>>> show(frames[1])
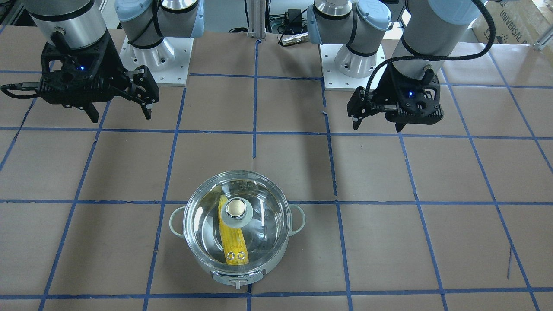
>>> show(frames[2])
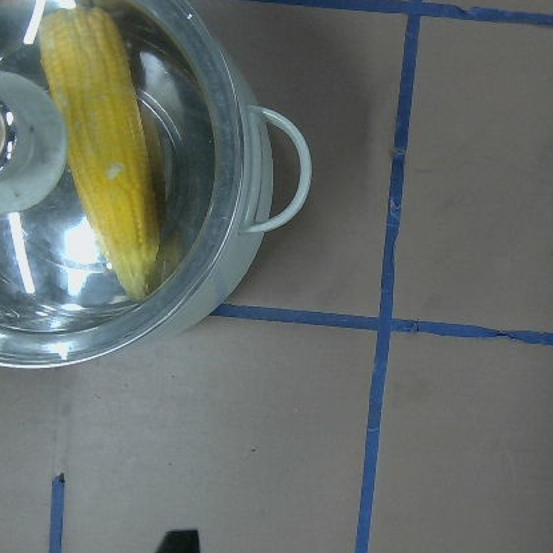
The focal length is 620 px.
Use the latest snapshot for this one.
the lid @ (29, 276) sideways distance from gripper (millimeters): left 213
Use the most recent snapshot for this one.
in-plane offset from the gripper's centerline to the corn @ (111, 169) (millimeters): left 153; up 128
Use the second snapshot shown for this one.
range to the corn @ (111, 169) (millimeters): 380
